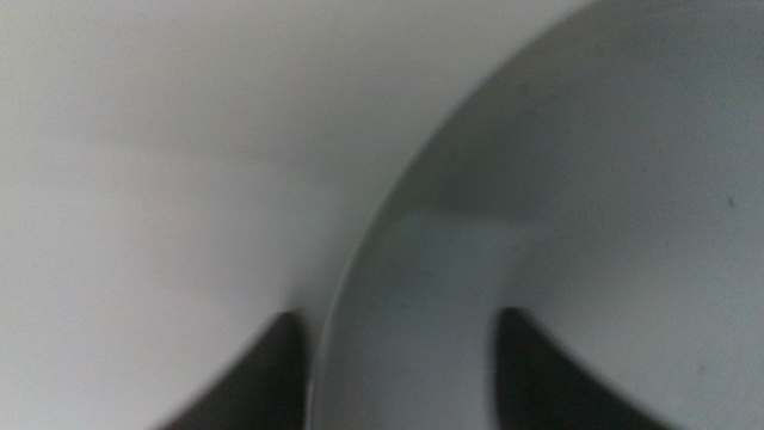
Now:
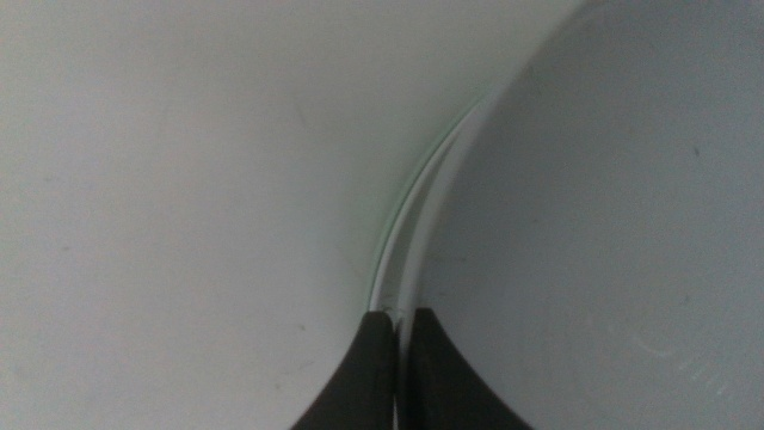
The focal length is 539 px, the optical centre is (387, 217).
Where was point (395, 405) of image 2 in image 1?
on the gripper
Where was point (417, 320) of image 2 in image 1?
on the gripper
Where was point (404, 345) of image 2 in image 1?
on the gripper
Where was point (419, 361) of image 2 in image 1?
on the gripper
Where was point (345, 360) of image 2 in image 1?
on the gripper
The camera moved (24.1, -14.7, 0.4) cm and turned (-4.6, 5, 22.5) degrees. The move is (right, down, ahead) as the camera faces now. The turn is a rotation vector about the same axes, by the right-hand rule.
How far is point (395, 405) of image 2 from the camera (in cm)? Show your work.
Match in image 1: it moves with the camera, so can't triangulate
Depth by eye ≈ 10.5 cm
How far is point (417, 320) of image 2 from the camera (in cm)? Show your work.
Match in image 1: it moves with the camera, so can't triangulate
Depth by eye ≈ 11.0 cm
